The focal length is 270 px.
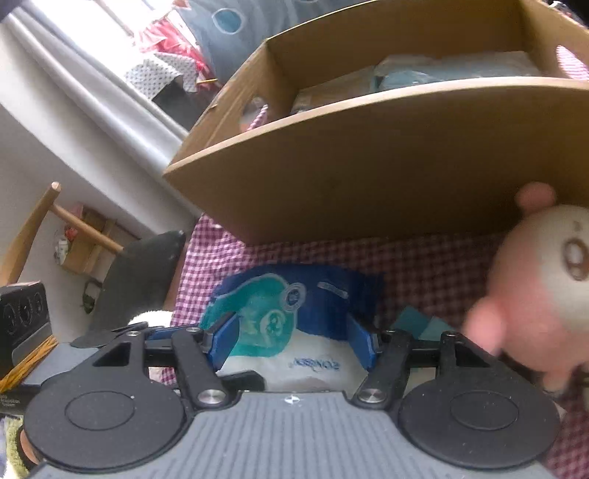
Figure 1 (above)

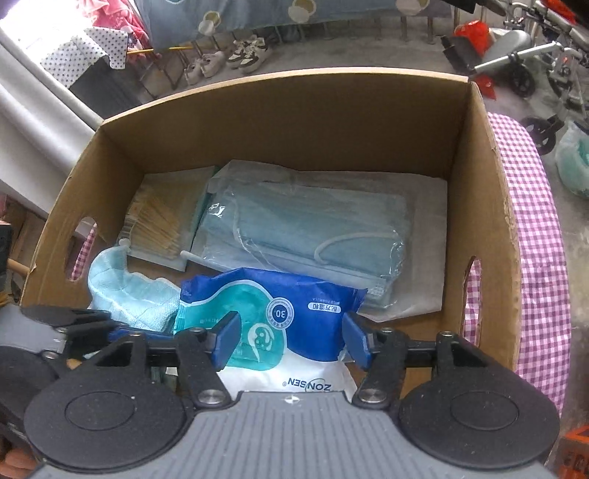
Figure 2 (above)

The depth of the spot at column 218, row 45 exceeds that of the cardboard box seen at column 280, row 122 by 108.9 cm.
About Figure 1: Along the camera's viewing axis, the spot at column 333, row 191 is 16.5 cm out.
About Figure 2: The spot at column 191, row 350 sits 8.1 cm from the camera.
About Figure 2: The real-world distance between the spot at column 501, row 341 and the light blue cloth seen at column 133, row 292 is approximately 28.2 cm.
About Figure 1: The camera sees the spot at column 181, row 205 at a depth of 113.1 cm.
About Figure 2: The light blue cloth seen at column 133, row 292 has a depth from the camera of 23.3 cm.
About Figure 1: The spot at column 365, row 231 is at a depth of 19.8 cm.
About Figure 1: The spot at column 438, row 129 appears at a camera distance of 10.5 cm.
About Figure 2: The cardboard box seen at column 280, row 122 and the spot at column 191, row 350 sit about 17.6 cm from each other.
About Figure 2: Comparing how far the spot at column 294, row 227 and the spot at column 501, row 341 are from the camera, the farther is the spot at column 294, row 227.
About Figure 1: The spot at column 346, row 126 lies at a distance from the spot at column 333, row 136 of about 0.9 cm.
